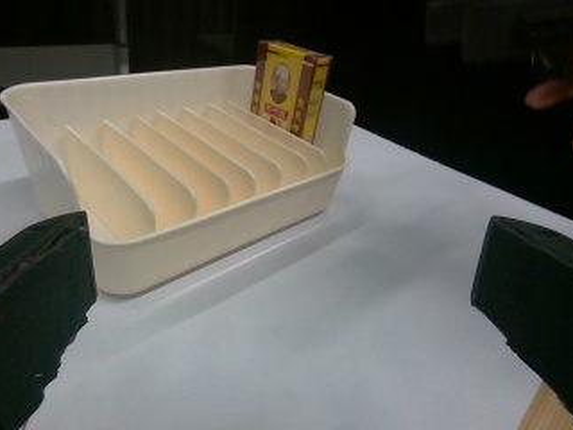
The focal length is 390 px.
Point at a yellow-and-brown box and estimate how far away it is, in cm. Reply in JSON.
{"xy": [290, 67], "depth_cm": 31.2}
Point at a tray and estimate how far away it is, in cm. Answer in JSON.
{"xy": [179, 147], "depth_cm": 27.8}
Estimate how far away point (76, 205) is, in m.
0.19
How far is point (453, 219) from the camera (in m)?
0.37
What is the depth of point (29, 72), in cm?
160.8
